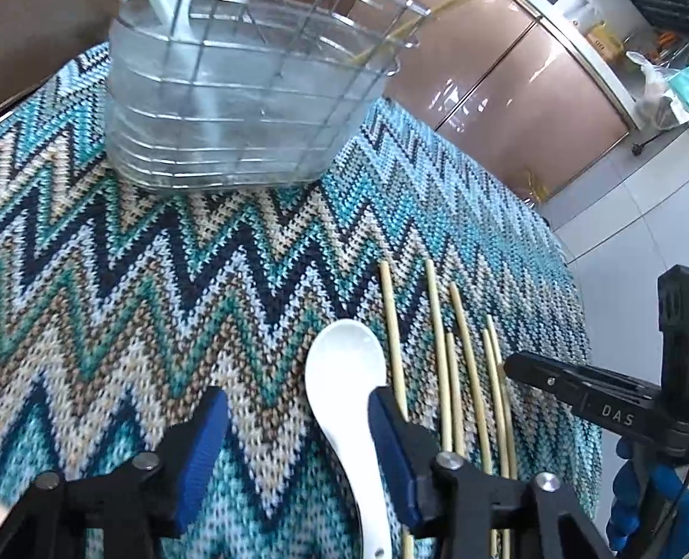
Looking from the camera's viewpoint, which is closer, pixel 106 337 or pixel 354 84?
pixel 106 337

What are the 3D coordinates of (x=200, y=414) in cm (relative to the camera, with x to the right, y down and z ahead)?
(-4.2, 4.0, 9.1)

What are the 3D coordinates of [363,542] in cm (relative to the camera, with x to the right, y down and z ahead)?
(1.4, 12.5, 13.2)

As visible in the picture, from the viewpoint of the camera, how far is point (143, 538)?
0.043 metres

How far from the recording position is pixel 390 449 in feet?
0.292

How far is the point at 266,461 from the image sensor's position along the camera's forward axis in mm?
133

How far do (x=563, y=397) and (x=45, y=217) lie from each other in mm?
325

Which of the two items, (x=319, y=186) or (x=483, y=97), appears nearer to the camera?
(x=319, y=186)

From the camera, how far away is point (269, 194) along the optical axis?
206 millimetres

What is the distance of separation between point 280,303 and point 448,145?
310mm

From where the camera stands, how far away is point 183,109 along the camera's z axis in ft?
0.413

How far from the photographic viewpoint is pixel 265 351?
0.519 feet

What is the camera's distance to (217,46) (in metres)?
0.103

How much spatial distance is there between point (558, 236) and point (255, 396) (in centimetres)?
114.7

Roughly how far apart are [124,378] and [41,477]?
72 millimetres

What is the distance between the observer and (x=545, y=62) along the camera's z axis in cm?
76.4

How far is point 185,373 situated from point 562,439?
0.311m

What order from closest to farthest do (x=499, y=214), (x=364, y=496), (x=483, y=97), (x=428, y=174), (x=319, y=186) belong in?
(x=364, y=496) < (x=319, y=186) < (x=428, y=174) < (x=499, y=214) < (x=483, y=97)

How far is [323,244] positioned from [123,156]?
12.5 cm

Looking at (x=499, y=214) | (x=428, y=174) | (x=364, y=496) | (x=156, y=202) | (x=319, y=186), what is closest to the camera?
(x=364, y=496)

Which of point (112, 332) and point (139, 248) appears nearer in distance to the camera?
point (112, 332)

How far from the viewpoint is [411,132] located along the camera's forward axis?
1.123 feet

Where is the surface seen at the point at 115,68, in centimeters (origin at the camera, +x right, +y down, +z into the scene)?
(-9.6, -9.7, 10.8)
